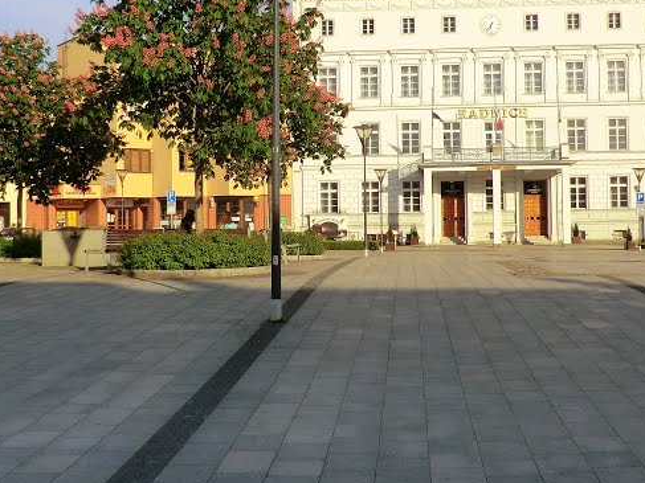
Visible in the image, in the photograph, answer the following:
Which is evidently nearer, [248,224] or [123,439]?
[123,439]

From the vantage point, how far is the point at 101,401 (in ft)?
25.1

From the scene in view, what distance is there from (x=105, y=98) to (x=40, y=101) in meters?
4.26

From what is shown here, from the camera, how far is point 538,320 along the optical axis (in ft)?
39.2

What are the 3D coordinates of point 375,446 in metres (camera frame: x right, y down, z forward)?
(0.38, 1.44, 6.06)

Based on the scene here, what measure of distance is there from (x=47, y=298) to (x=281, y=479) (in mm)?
11430

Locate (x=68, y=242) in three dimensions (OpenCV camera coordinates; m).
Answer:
(-7.01, 0.01, 24.08)

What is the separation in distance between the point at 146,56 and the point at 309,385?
44.0 ft

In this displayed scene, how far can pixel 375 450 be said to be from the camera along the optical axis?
596 cm

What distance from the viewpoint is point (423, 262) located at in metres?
28.1

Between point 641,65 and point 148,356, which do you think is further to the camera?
point 641,65

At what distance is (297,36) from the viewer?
73.4 feet

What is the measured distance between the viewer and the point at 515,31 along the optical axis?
48.5 metres

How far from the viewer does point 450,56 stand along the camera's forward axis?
4901 cm

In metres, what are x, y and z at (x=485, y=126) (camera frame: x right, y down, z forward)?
(9.47, -6.70, 48.64)

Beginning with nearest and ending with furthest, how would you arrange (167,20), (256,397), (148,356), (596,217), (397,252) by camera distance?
(256,397) → (148,356) → (167,20) → (397,252) → (596,217)

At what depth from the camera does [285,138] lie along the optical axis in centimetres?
2580

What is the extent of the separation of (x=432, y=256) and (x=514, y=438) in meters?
27.8

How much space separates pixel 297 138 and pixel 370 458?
20.4 metres

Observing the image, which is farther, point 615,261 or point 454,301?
point 615,261

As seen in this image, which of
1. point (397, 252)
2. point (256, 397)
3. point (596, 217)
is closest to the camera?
point (256, 397)

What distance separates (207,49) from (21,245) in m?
10.2

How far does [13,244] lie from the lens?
26.8 m
